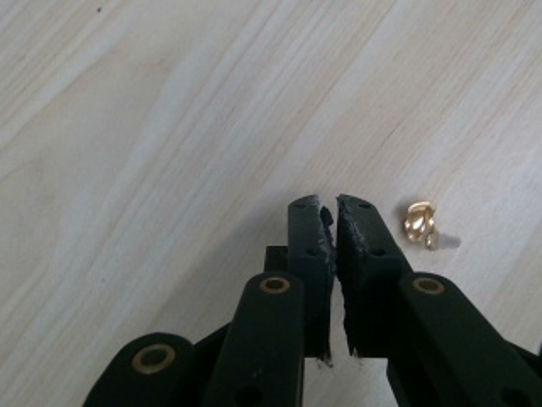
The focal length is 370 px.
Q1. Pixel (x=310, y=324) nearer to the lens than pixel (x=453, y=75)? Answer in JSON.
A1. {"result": true}

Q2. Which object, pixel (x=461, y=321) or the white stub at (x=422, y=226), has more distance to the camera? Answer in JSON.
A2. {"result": "white stub at (x=422, y=226)"}

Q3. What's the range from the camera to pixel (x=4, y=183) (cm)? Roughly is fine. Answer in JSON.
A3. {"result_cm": 13}

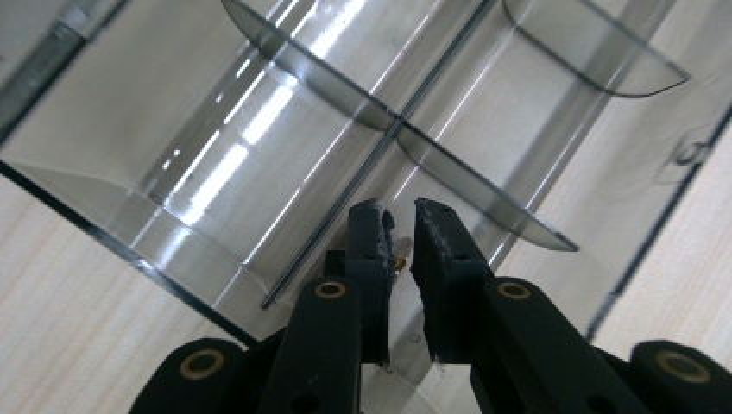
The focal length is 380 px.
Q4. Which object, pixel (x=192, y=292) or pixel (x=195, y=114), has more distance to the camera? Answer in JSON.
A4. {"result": "pixel (x=195, y=114)"}

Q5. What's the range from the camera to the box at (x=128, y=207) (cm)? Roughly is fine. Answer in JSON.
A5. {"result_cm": 12}

